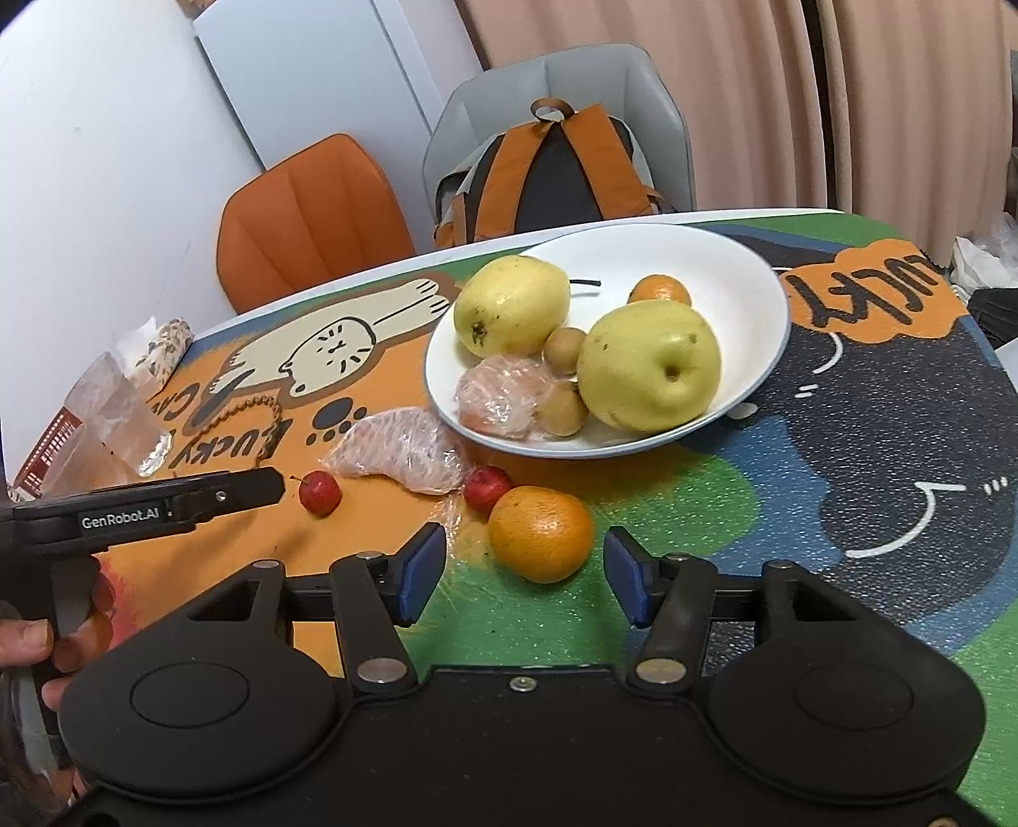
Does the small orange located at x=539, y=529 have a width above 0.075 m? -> No
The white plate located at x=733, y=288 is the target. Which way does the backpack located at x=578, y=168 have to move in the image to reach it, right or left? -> Right
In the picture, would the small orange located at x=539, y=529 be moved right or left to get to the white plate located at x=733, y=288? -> Right
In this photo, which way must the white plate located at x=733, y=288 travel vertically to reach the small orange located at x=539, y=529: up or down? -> Down
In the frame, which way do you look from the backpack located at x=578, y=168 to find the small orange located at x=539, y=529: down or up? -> Down
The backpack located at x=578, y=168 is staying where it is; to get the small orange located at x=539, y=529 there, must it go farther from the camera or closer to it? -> Farther
